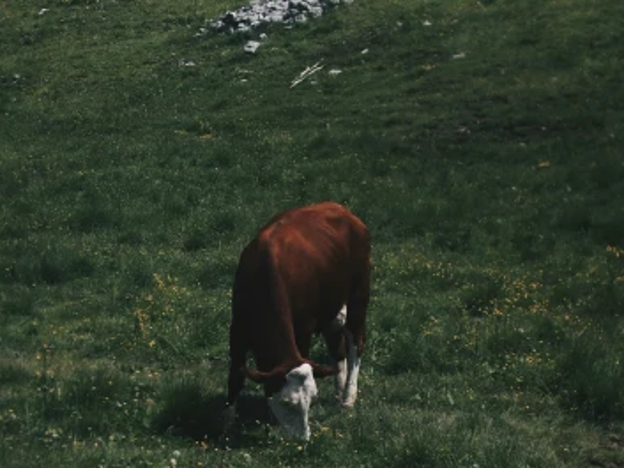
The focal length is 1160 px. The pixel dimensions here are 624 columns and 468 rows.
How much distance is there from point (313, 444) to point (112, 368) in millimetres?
3639

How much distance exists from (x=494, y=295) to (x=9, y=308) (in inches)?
323

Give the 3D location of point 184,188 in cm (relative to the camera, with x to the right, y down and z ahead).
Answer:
(-287, -103, 2594)

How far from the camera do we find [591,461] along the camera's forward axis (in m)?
14.8

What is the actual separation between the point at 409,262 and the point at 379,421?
760 cm

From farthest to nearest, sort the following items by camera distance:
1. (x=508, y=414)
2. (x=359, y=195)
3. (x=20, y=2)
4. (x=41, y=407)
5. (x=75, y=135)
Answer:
1. (x=20, y=2)
2. (x=75, y=135)
3. (x=359, y=195)
4. (x=508, y=414)
5. (x=41, y=407)

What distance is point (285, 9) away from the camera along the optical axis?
124 ft

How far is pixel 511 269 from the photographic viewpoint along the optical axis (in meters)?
21.7

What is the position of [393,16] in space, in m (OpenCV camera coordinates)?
(2.51, -6.81, 36.96)

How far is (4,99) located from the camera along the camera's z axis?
1345 inches

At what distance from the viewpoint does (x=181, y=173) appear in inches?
1063

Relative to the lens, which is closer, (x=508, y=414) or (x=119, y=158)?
(x=508, y=414)

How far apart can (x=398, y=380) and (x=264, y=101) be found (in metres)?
16.7

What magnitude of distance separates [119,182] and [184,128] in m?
4.94

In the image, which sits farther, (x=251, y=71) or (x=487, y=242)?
(x=251, y=71)

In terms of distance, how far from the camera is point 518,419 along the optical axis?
1569 centimetres

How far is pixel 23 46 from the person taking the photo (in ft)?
126

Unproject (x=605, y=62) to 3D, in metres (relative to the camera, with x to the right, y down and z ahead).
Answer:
(7.93, -4.65, 32.51)

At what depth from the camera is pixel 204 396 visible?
14472mm

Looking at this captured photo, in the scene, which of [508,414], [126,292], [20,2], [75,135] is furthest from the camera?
[20,2]

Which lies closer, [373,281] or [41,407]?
[41,407]

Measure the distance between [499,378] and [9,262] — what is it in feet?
30.3

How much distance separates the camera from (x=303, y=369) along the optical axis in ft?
44.5
